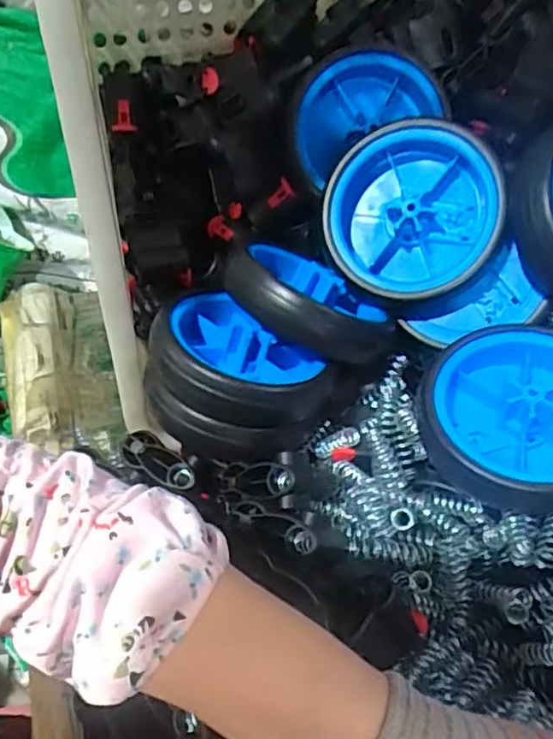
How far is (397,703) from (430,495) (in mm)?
224

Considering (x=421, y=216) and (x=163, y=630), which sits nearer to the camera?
(x=163, y=630)

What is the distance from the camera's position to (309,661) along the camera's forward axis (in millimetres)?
239

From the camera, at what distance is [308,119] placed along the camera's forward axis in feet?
1.782

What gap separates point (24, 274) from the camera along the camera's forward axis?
0.723 metres

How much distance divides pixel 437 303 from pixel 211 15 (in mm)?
352

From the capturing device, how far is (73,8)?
0.306 meters

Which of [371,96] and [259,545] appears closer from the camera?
[259,545]

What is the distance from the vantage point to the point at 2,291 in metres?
0.669

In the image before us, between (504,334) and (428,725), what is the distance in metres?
0.290

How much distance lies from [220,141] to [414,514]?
0.353 m

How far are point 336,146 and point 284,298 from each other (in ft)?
0.600

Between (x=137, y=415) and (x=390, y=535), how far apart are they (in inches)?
8.38

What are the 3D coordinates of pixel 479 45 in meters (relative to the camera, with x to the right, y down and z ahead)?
(0.169, -0.270, 0.577)

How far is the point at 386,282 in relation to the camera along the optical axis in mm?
502

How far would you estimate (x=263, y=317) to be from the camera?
454mm

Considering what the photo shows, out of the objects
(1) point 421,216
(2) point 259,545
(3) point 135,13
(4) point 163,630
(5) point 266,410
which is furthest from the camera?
(3) point 135,13

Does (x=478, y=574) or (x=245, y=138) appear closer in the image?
(x=478, y=574)

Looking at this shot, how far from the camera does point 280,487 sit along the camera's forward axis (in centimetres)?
40.9

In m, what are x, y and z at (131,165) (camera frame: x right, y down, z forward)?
(-0.128, -0.177, 0.574)

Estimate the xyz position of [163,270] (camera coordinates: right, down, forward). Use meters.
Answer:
(-0.097, -0.084, 0.558)

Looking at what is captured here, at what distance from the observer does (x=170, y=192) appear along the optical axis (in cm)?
58.8

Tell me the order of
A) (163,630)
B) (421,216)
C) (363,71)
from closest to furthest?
(163,630)
(421,216)
(363,71)
